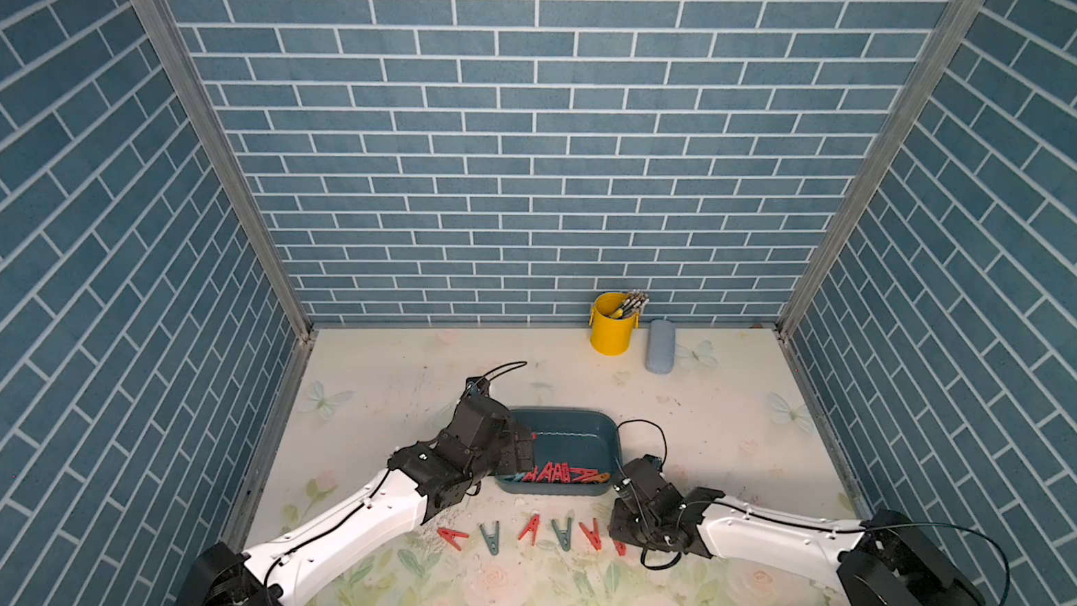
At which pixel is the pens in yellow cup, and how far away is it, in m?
(632, 304), 1.049 m
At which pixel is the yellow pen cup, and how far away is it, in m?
(611, 334), 1.148 m
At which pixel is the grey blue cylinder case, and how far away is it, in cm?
(660, 349), 116.4 cm
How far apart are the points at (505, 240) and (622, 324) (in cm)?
31.5
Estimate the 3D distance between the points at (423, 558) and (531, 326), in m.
0.625
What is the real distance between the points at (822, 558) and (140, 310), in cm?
92.5
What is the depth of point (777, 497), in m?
0.961
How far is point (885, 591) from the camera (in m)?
0.441
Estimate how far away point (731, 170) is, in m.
0.964
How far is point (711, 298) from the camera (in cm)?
121.5
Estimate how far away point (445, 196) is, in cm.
100.8
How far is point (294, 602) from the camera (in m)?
0.438
